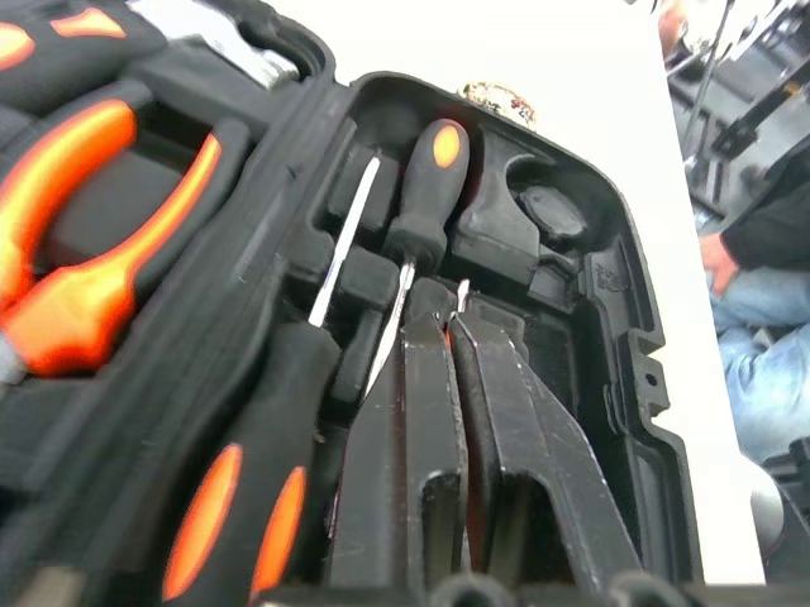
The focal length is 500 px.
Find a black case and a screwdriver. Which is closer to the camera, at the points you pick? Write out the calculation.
Black case: at (108, 452), depth ≈ 10.0 cm
Screwdriver: at (439, 158), depth ≈ 20.0 cm
Comparison: 10.0 < 20.0
Answer: black case
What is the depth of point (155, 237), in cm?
13.2
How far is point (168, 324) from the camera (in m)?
0.118
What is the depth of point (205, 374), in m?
0.116
